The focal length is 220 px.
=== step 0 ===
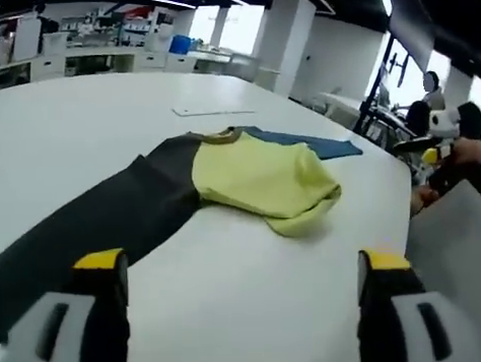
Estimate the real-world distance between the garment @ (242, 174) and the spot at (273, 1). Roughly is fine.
Approx. 5.2 meters.
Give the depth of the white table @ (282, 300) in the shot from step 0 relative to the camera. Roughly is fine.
Approx. 0.2 meters.
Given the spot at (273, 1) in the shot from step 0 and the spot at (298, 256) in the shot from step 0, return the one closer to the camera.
The spot at (298, 256) in the shot from step 0.
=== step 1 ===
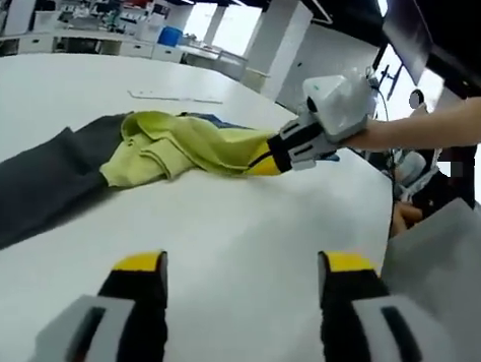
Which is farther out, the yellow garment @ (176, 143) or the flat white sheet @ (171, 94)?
The flat white sheet.
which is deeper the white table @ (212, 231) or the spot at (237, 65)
The spot at (237, 65).
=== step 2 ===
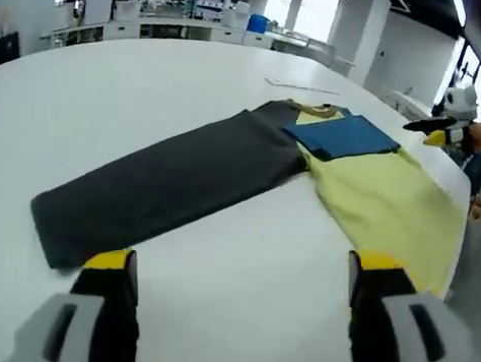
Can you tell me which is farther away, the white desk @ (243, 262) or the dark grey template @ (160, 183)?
The dark grey template.
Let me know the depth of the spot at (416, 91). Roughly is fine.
Approx. 3.2 meters.
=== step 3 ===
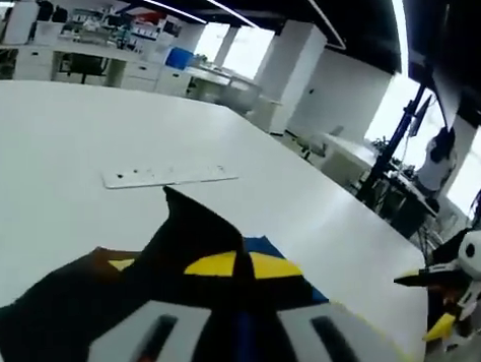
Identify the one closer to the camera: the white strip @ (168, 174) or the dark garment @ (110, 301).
The dark garment.
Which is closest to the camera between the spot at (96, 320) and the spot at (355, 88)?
The spot at (96, 320).
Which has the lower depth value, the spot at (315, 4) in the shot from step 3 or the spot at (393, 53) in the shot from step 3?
The spot at (315, 4) in the shot from step 3.
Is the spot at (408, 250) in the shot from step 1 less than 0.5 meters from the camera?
Yes.
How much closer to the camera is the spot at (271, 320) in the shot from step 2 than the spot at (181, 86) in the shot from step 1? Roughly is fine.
0.5 meters.
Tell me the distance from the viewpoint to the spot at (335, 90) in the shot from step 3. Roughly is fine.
Approx. 4.3 meters.
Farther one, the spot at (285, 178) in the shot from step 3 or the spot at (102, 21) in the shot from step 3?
The spot at (102, 21) in the shot from step 3.
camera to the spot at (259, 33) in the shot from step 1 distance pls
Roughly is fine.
Approx. 3.9 meters.
